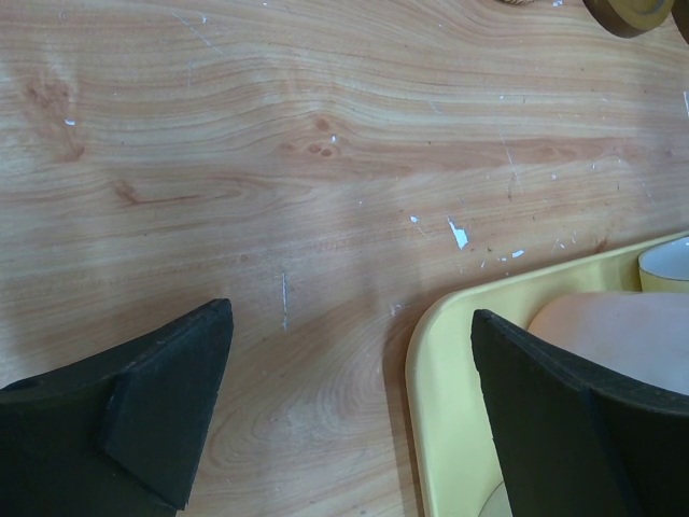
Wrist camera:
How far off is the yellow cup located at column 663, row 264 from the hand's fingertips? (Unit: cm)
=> 22.8
